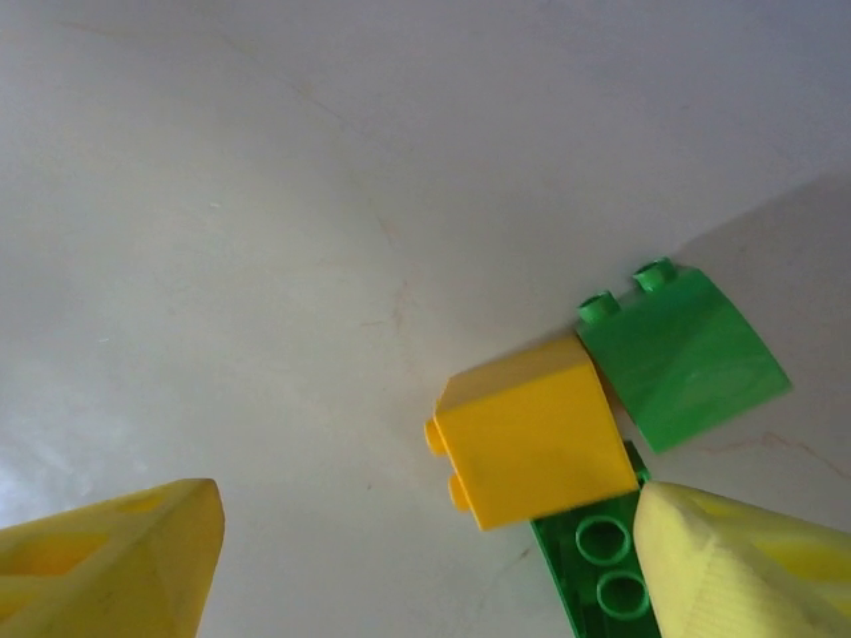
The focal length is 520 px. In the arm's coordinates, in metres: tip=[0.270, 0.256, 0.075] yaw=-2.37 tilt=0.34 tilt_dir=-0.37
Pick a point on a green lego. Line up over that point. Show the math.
Green lego: pixel (684, 362)
Going straight down, the gripper lands at: (448, 443)
Gap right in the image ≈ 0.051 m
Gap up in the image ≈ 0.021 m
Image right, in the arm's axes = (cos(yaw), sin(yaw)) = (cos(-2.37), sin(-2.37)) = (-0.717, -0.697)
Image up, in the arm's axes = (-sin(yaw), cos(yaw)) = (0.697, -0.717)
Move = gap right × image right + gap up × image up = 0.051 × (-0.717, -0.697) + 0.021 × (0.697, -0.717) = (-0.022, -0.051) m
Goal = tip + move = (0.270, 0.256) + (-0.022, -0.051) = (0.248, 0.205) m
Distance to move = √((-0.022)² + (-0.051)²) = 0.056 m
Lined up before moving (within 0.02 m)? 0.056 ≥ 0.02, so no
